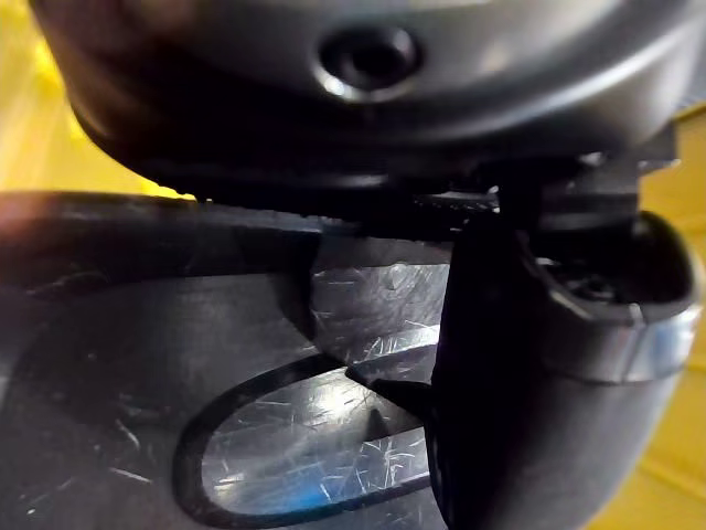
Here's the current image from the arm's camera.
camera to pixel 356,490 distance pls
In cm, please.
It's roughly 11.4 cm from the lens.

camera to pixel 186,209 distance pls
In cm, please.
It's roughly 6.9 cm from the lens.

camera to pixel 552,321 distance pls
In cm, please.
It's roughly 4.8 cm from the lens.

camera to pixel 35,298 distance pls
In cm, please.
It's roughly 6.5 cm from the lens.

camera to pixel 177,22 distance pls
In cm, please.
It's roughly 3.9 cm from the lens.

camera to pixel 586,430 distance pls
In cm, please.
It's roughly 5.2 cm from the lens.

